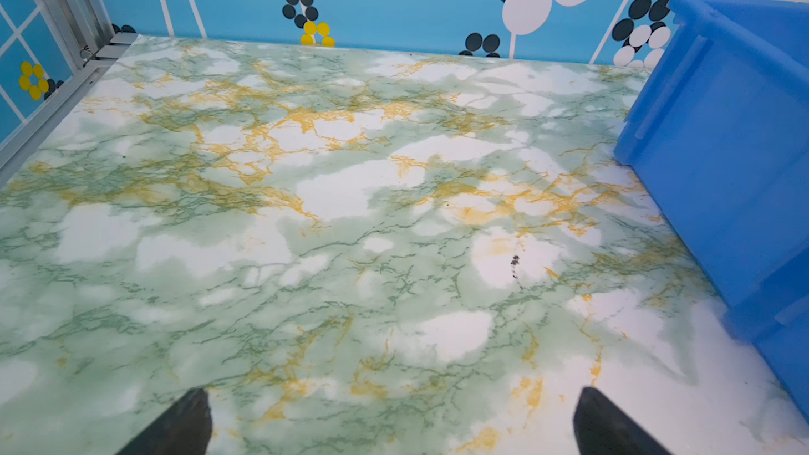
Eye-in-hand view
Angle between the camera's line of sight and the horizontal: 49 deg
